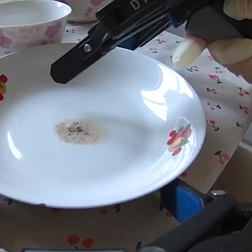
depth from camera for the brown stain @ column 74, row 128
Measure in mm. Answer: 186
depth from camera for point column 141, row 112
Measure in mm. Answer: 197
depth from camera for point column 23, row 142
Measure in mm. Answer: 170
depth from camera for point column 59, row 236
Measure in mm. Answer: 131
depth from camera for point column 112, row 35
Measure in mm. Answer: 146
